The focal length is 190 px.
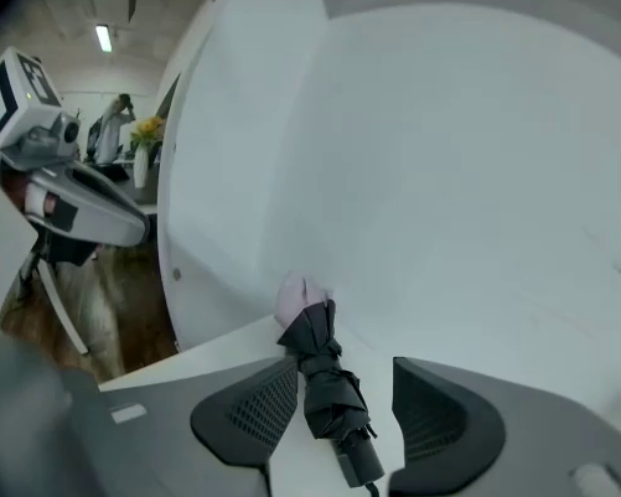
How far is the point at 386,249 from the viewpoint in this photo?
0.240 meters

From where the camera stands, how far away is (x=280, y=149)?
37.3 centimetres

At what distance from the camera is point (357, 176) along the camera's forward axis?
26.0 centimetres

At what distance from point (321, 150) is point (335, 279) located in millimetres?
218

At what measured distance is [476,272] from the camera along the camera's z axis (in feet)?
0.525

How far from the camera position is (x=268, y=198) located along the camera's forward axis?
413mm

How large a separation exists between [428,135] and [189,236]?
411 millimetres

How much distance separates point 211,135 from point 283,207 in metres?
0.183

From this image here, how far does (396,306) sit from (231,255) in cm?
35.2

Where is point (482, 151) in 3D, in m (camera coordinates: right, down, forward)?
(0.182, -0.114, 0.144)

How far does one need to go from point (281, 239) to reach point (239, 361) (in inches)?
9.53

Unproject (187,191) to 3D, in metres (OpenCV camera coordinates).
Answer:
(-0.212, -0.100, 0.302)

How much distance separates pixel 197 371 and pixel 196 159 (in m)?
0.313

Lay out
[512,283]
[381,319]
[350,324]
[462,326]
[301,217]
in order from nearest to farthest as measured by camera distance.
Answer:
[512,283]
[462,326]
[381,319]
[350,324]
[301,217]

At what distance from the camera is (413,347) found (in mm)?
218

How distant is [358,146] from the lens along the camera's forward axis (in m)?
0.254

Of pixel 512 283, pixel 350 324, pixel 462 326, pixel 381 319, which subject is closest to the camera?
pixel 512 283

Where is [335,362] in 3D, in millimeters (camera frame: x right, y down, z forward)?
(24, 126, 183)

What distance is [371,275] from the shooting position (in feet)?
0.850

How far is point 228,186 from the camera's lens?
0.347m

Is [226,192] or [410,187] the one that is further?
[226,192]

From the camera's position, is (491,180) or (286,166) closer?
(491,180)

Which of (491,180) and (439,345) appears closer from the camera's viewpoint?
(491,180)
